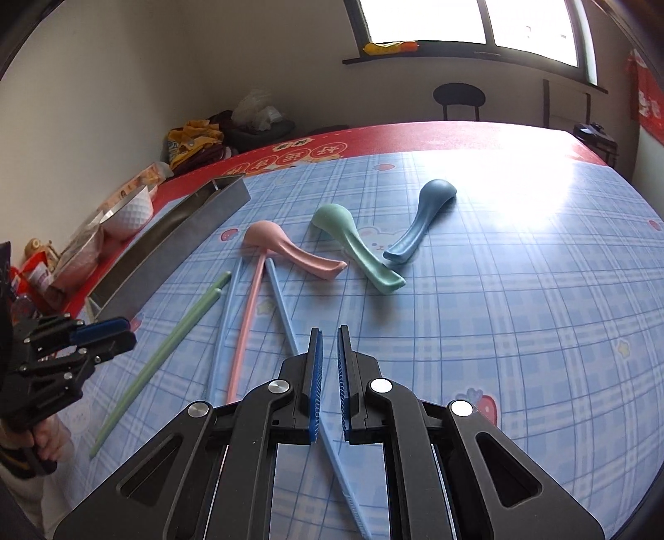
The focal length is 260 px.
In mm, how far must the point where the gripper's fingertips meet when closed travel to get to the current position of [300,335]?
46

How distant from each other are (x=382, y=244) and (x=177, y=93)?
1.342 meters

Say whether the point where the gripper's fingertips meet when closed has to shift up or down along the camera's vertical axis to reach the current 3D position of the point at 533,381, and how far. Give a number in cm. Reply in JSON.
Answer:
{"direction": "down", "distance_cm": 2.3}

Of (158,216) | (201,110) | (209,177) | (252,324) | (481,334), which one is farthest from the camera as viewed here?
(201,110)

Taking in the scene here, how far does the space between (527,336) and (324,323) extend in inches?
5.41

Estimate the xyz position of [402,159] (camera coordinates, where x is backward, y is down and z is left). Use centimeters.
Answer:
(-33.5, -17.0, -10.9)

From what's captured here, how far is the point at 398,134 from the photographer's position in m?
0.424

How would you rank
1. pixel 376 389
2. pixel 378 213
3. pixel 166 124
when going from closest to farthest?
1. pixel 376 389
2. pixel 378 213
3. pixel 166 124

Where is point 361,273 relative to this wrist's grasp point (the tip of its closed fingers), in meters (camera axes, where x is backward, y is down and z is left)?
(-0.068, -0.039, -0.025)

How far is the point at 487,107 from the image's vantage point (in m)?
0.860

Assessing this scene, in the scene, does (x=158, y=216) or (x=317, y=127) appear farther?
(x=317, y=127)

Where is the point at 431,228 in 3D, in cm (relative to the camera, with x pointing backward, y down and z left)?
(-21.3, -4.2, -9.3)

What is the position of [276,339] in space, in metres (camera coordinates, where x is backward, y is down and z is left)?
(-0.173, 0.044, 0.036)

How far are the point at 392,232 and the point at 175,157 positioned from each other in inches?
37.07

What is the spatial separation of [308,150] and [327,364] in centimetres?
43.9

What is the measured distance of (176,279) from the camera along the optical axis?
263mm

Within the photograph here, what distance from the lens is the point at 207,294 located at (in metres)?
0.218

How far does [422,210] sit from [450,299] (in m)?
0.097

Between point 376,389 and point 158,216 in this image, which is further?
point 158,216

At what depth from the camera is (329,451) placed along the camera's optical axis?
0.360 feet

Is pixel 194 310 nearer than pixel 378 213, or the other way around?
pixel 194 310

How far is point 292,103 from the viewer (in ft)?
3.523

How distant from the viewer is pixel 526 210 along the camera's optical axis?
198 mm

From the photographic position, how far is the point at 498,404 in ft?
0.335

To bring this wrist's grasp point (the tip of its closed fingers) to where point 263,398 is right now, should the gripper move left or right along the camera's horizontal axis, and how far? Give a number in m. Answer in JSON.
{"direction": "left", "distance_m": 0.021}

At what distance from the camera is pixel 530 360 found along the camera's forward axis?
4.35 inches
